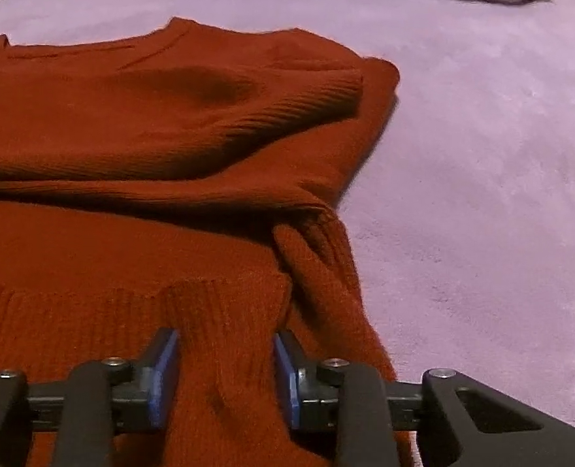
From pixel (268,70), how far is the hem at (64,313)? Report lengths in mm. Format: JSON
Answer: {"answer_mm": 188}
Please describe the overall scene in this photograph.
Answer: A rust-coloured ribbed textile, which appears to be a garment, lies loosely folded on a pale lilac surface. Dark gripper fingers with blue parts are visible along the lower edge of the view.
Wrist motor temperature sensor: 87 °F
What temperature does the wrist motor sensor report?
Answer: 87 °F
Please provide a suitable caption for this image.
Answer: A robotic gripper is positioned at a folded piece of ribbed fabric on a plain surface.
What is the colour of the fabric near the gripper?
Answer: The fabric is a rusty reddish-brown.
